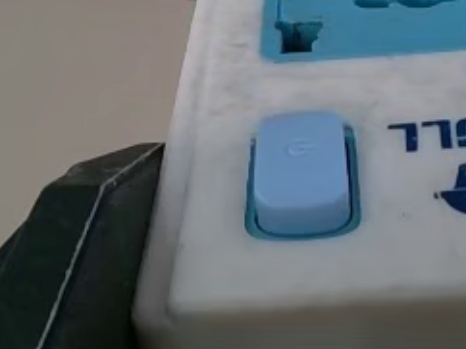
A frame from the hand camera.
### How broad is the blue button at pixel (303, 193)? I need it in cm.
~1.0 centimeters

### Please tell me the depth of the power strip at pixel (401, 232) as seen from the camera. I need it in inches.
~3.1 inches

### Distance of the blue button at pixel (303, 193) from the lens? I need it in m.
~0.080 meters

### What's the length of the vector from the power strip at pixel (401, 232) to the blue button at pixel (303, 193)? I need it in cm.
~1.1 centimeters

